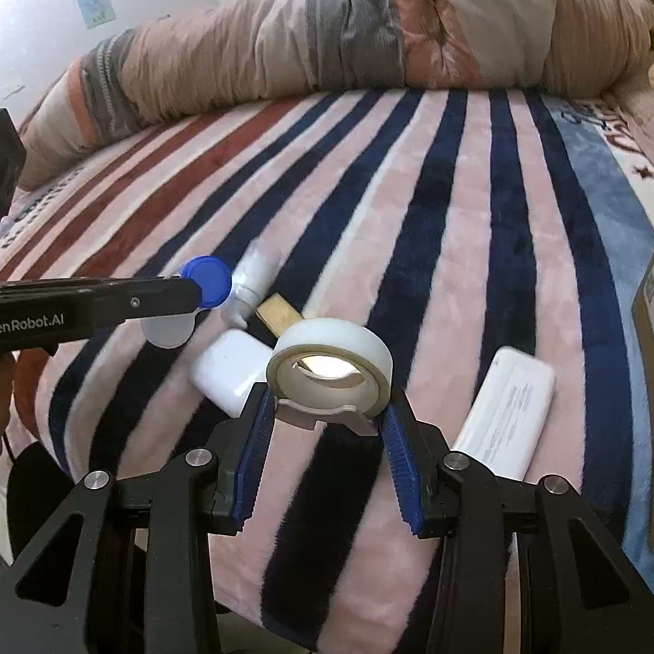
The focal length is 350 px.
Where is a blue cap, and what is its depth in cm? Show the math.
Position in the image: (209, 271)
Endpoints: (195, 257), (222, 302)
Span in pixels = √((222 − 195)² + (302 − 257)²) = 52 px
Actual span ≈ 2.8 cm
Distance from the camera = focal length × actual span ÷ span in pixels = 350 × 2.8 ÷ 52 = 18.8 cm
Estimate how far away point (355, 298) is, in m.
0.21
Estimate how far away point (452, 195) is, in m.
0.26
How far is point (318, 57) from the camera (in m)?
0.46
